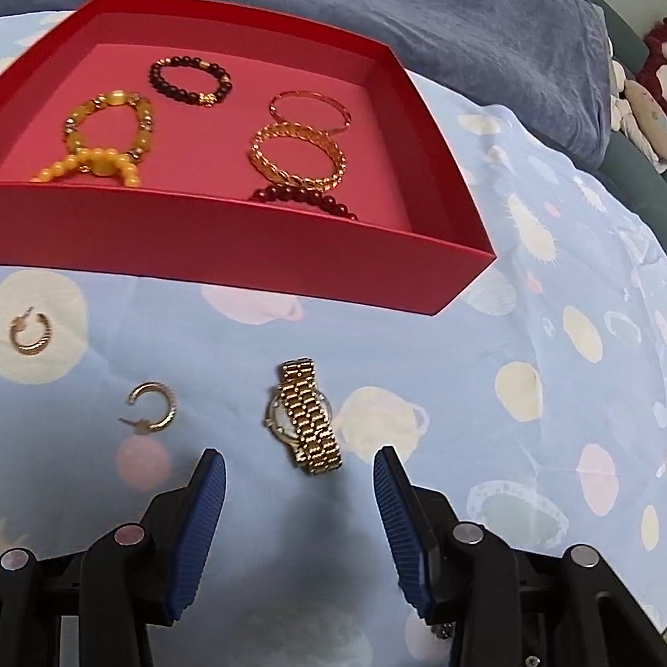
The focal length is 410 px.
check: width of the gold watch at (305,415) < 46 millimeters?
Yes.
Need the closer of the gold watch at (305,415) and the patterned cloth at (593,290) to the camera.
The gold watch.
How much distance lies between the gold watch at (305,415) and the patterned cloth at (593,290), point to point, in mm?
288 millimeters.
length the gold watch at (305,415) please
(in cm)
4.3 centimeters.
